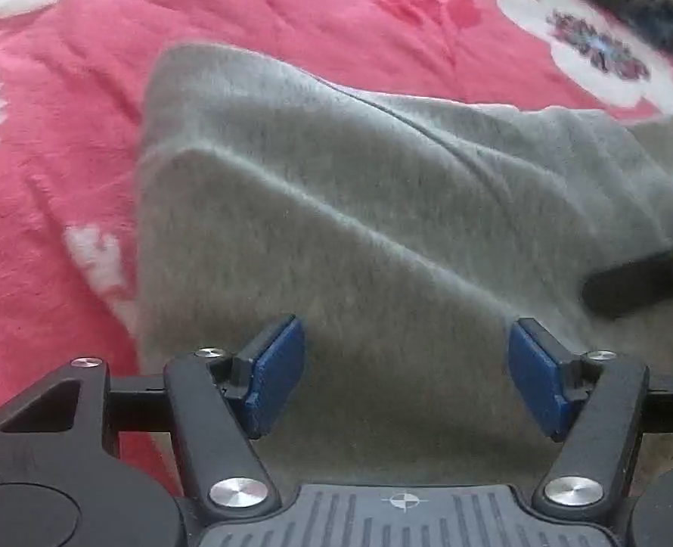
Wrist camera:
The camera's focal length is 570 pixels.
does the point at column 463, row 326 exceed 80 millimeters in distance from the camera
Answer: yep
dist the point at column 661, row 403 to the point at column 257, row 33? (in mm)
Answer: ~346 millimeters
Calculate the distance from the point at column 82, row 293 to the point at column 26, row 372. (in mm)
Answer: ~42 millimeters
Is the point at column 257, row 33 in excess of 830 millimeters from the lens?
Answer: nope
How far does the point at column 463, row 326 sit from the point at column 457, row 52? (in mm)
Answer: ~330 millimeters
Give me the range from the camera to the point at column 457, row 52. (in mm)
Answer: ~414 millimeters
